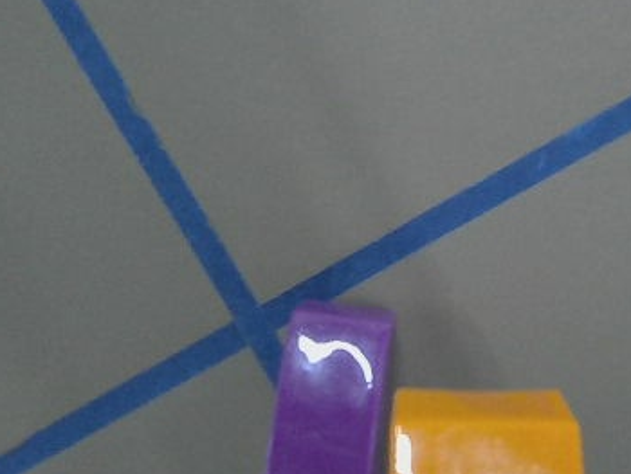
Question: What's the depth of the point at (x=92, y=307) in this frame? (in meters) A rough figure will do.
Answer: Depth: 0.29 meters.

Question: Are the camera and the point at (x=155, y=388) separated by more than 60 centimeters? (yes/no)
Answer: no

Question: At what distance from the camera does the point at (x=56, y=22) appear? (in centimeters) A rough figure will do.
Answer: I'd estimate 28 centimeters.

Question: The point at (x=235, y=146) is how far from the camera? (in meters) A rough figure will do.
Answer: Approximately 0.27 meters.

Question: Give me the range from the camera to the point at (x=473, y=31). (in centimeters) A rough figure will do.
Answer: The depth is 26 centimeters.

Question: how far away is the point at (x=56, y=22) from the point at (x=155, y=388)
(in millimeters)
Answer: Estimated: 124 millimeters.

